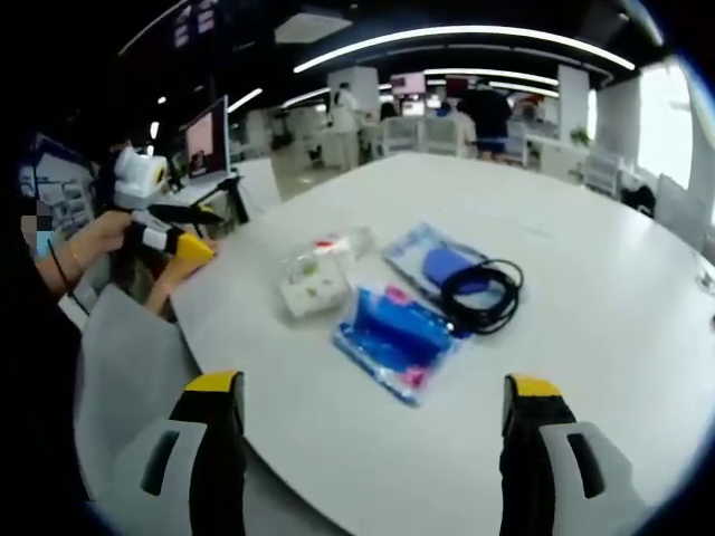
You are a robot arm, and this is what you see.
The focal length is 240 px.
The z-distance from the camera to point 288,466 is 15.6 cm.
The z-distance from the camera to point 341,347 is 26.3 cm.
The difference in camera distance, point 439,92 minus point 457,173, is 217.8 cm.
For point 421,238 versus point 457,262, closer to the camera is point 457,262.
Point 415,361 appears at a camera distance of 22.9 cm.
